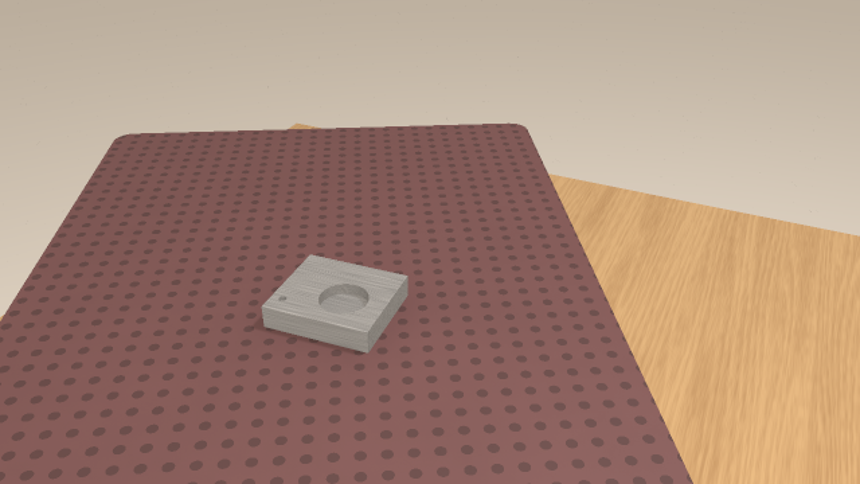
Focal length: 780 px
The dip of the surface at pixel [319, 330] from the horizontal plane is 90°.
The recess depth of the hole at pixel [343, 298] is 8mm.
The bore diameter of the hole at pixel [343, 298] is 32mm.
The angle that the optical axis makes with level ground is 32°.
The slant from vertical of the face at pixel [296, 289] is 90°.
